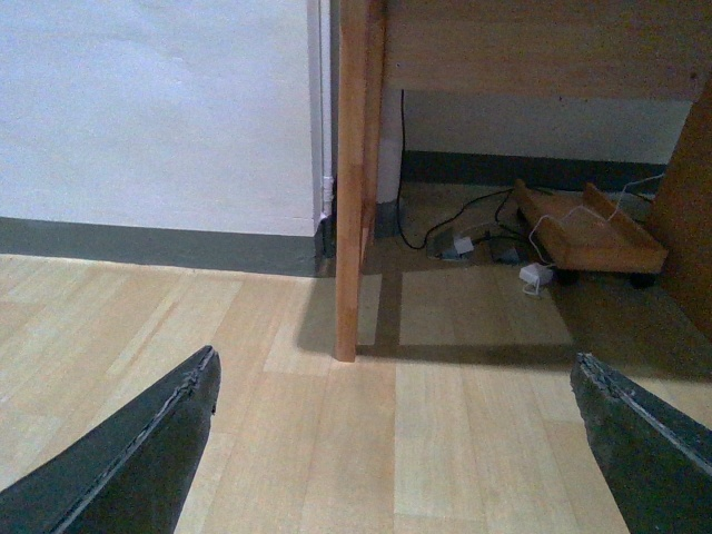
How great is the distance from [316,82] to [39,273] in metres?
0.819

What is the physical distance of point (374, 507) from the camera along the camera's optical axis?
59.1cm

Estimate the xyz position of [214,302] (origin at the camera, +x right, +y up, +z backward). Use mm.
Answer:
(-316, -65, -993)

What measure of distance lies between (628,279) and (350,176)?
2.806 ft

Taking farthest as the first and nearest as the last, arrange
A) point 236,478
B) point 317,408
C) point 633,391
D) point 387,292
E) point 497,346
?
point 387,292 → point 497,346 → point 317,408 → point 236,478 → point 633,391

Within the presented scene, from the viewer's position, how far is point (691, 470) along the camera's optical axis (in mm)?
69

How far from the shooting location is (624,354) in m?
0.875

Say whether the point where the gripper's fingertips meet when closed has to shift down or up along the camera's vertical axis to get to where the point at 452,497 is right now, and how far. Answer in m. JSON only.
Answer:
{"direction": "down", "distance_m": 0.287}

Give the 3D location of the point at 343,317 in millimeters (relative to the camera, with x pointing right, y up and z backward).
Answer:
(-21, -79, -788)

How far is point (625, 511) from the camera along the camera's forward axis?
8.3 cm

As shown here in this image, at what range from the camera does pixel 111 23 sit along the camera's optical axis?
91.9 cm

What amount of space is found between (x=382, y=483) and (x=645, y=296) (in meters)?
0.825

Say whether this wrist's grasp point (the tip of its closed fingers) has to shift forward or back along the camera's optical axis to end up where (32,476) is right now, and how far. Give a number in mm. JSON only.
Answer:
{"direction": "back", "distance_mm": 39}

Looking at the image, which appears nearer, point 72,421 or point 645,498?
point 645,498

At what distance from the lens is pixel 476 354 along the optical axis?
862 millimetres

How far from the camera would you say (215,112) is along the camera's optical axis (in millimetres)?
1011

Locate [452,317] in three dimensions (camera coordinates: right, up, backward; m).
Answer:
(0.210, -0.097, -0.964)

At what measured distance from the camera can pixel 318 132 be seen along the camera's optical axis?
1034 mm

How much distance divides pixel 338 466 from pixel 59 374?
54.1 centimetres

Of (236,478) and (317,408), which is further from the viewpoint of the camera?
(317,408)

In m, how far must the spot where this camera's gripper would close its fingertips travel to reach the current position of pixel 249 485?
0.607

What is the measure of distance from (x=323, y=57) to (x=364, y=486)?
2.735 ft

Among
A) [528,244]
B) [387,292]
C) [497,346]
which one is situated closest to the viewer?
[497,346]

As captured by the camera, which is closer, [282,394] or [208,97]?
[282,394]

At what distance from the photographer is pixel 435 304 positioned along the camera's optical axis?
3.290ft

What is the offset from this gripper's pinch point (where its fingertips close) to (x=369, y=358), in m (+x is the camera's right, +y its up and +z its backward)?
(0.019, -0.142, -0.743)

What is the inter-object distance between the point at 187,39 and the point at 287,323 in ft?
2.069
